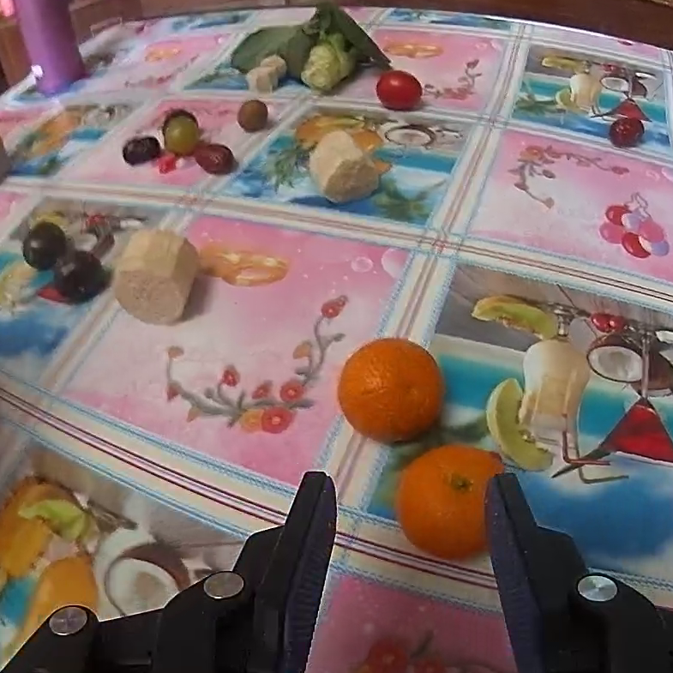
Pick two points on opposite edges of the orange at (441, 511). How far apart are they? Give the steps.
Real span ≈ 3.5 cm
Endpoints: (431, 556), (457, 443)
Apparent span = √((457 − 431)² + (556 − 443)²) = 116 px
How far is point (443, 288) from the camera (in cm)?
23.4
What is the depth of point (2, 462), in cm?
17.3
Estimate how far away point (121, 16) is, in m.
1.168
